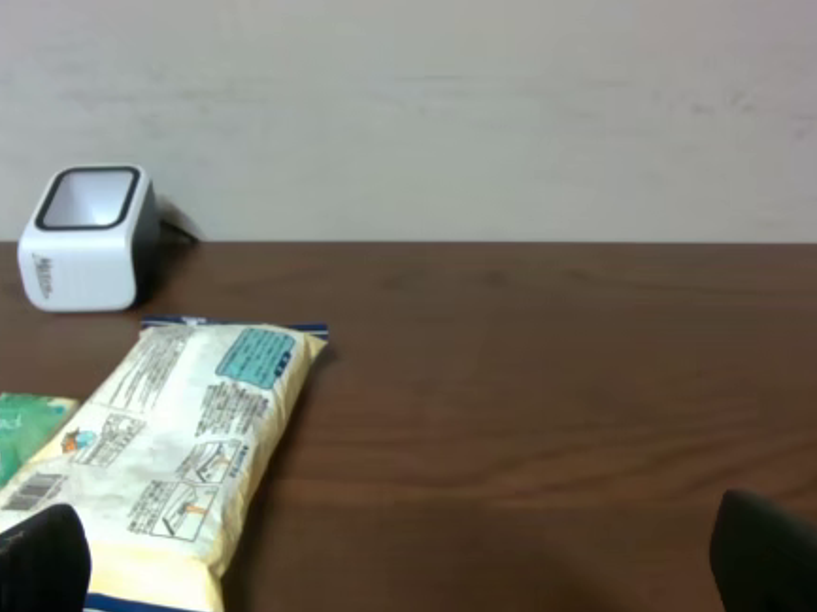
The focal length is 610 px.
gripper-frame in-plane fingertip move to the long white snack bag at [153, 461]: left 11 cm / down 11 cm
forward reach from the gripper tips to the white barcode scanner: 38 cm
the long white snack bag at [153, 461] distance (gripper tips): 23 cm
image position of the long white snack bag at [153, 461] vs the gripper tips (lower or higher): higher
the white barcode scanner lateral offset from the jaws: left 23 cm
